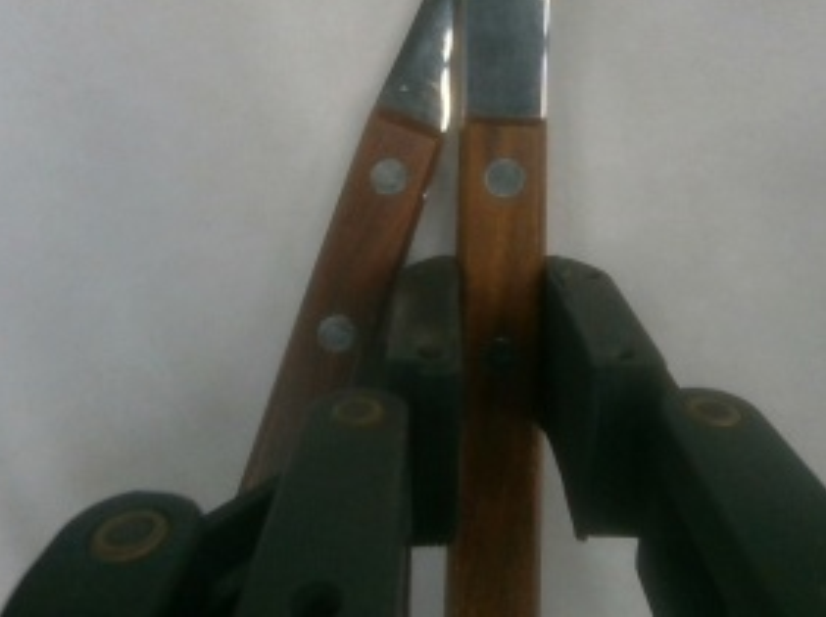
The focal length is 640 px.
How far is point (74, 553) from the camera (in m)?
0.05
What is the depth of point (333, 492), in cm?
5.5
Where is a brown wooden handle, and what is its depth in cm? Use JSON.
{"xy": [377, 213], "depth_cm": 8.8}
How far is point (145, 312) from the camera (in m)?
0.11
